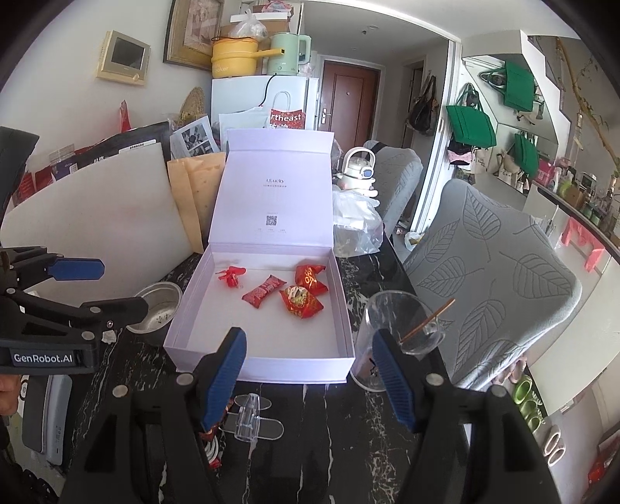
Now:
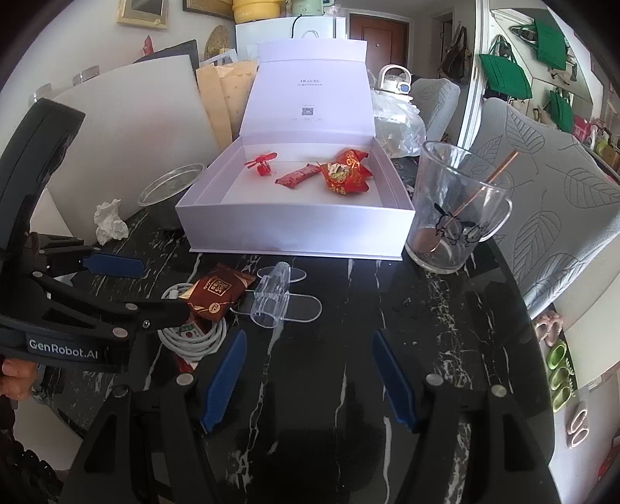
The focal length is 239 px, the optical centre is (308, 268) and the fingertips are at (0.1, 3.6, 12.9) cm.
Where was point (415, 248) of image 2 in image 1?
[357, 374]
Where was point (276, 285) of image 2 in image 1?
[250, 415]
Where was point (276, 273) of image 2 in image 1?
[249, 406]
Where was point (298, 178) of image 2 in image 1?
[262, 296]
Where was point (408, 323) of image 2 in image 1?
[347, 434]
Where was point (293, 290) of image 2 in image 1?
[262, 415]
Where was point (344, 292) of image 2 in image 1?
[300, 413]
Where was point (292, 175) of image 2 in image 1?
[256, 293]
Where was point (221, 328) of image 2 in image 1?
[214, 443]
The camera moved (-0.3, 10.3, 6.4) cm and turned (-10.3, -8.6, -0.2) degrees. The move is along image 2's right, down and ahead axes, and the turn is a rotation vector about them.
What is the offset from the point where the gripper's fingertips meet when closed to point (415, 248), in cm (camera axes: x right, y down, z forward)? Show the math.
In image 1: (357, 374)
Lens distortion: too large to triangulate
Estimated depth ≈ 21.1 cm
Right of the camera ≈ 10.3 cm
Down from the camera ≈ -1.9 cm
From the fingertips = (right, down, depth) − fingertips = (10.3, -1.9, 21.1) − (0.1, 3.6, 12.9) = (10.2, -5.5, 8.2) cm
Is that point where the fingertips would close? no
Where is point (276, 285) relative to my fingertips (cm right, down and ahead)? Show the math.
In image 1: (250, 415)
Lens distortion: too large to triangulate
Estimated depth ≈ 18.4 cm
Right of the camera = (x − centre x) × depth / focal length = (276 − 308) × 18.4 / 239 = -2.5 cm
Down from the camera = (y − centre y) × depth / focal length = (285 − 268) × 18.4 / 239 = 1.3 cm
From the fingertips = (right, down, depth) − fingertips = (-2.5, 1.3, 18.4) − (0.1, 3.6, 12.9) = (-2.6, -2.3, 5.5) cm
Is that point where the fingertips would close? no
